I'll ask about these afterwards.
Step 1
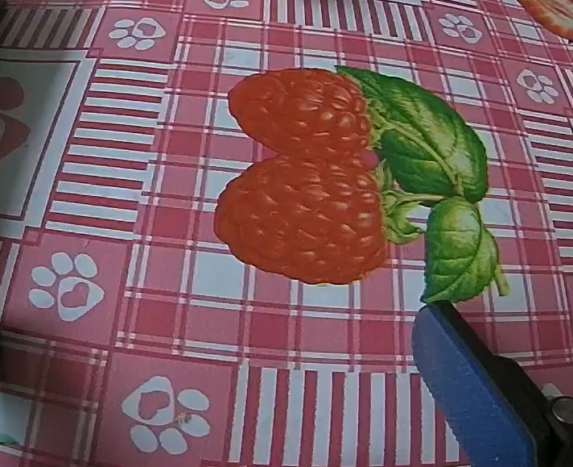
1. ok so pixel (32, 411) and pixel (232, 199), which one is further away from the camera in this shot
pixel (232, 199)
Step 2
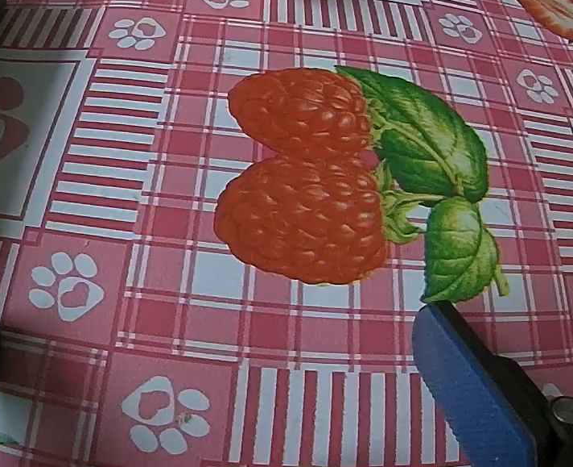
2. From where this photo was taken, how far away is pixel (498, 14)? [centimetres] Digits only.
19.5
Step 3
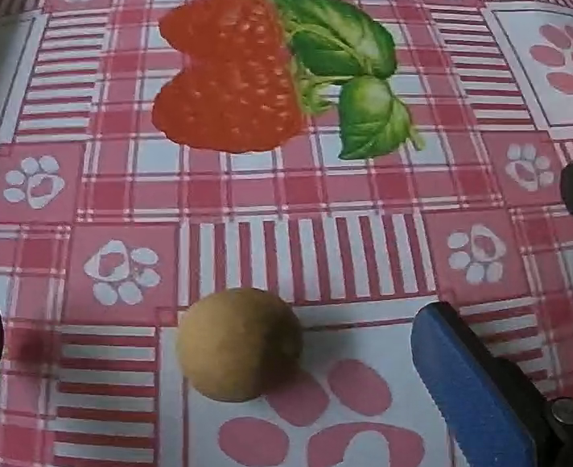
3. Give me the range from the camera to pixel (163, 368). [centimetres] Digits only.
11.4
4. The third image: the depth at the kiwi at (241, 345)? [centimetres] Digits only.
9.6
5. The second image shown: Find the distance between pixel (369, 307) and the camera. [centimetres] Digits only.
12.4
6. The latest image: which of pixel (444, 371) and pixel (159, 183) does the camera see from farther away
pixel (159, 183)
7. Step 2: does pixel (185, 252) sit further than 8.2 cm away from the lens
yes
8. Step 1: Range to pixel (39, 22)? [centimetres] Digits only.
15.5
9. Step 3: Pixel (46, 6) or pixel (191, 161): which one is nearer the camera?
pixel (191, 161)
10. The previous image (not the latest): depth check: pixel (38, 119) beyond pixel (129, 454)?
yes
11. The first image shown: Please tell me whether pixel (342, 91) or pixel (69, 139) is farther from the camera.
pixel (342, 91)
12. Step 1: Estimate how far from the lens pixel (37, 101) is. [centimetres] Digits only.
13.7
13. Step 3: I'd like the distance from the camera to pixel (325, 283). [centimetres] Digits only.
12.7
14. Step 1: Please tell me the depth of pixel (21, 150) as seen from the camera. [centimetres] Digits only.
12.9
